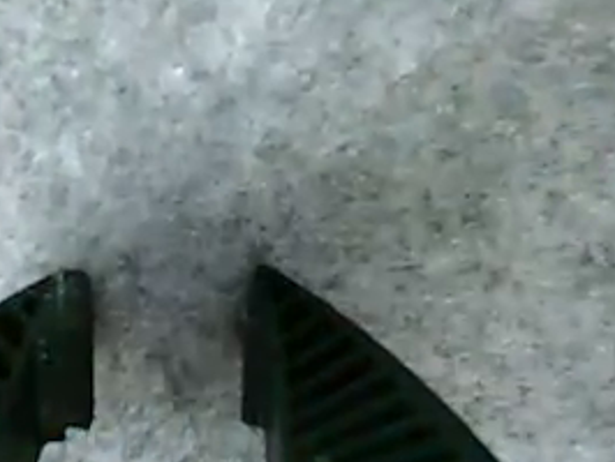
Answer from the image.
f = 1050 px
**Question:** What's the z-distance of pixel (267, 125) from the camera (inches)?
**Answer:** 4.6 in

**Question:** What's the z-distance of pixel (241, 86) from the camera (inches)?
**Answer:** 4.5 in

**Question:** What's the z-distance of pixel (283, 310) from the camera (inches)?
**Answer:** 4.6 in

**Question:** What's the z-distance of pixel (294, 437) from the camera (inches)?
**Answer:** 3.9 in

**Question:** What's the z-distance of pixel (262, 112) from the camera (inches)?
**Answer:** 4.5 in

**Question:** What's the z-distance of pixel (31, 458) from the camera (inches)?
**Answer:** 4.3 in

